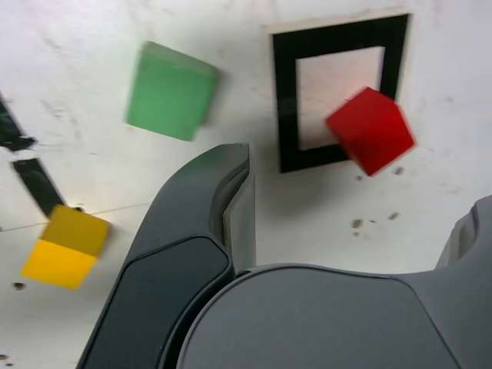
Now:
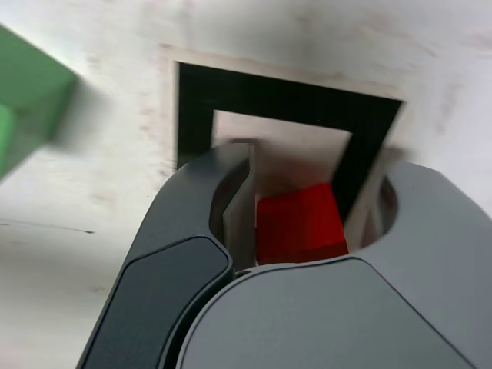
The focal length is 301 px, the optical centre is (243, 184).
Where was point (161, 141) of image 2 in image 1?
[265, 95]
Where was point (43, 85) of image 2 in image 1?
[207, 68]
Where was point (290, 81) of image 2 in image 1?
[339, 24]
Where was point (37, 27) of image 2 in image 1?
[186, 41]
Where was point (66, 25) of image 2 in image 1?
[203, 33]
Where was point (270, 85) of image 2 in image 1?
[327, 31]
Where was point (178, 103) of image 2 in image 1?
[274, 62]
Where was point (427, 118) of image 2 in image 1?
[426, 19]
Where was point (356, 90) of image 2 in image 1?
[379, 16]
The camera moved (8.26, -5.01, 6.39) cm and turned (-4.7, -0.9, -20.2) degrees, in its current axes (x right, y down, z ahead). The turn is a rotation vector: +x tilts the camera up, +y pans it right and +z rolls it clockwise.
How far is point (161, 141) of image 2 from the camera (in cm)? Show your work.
In image 1: (265, 95)
Lens distortion: small
Without the rotation = (265, 95) rotated by (4.7, 0.9, 20.2) degrees = (305, 82)
Shift in x = 305 - 161 = 144 px
Pixels from centre = 305 - 243 = 62 px
Depth = (focal length * move right - pixels from centre * move ahead) / shift = (301 * 8.26 - 62 * 6.39) / 144 = (2486.26 - 396.18) / 144 = 2090.08 / 144 = 14.5 cm
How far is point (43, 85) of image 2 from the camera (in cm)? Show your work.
In image 1: (207, 68)
Lens distortion: small
Without the rotation = (207, 68) rotated by (4.7, 0.9, 20.2) degrees = (259, 34)
Shift in x = 259 - 43 = 216 px
Pixels from centre = 259 - 243 = 16 px
Depth = (focal length * move right - pixels from centre * move ahead) / shift = (301 * 8.26 - 16 * 6.39) / 216 = (2486.26 - 102.24) / 216 = 2384.02 / 216 = 11.0 cm
